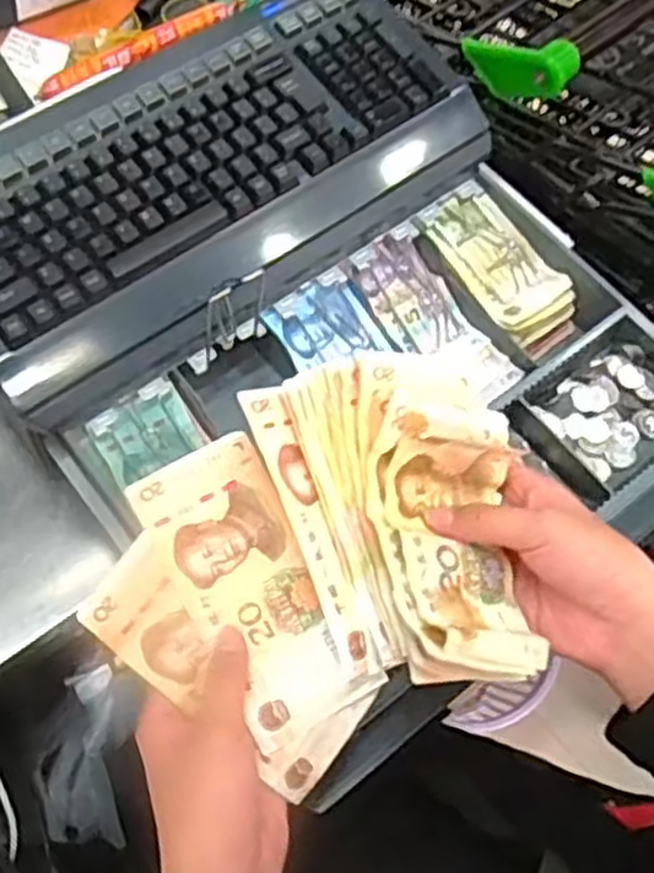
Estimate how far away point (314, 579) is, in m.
0.383
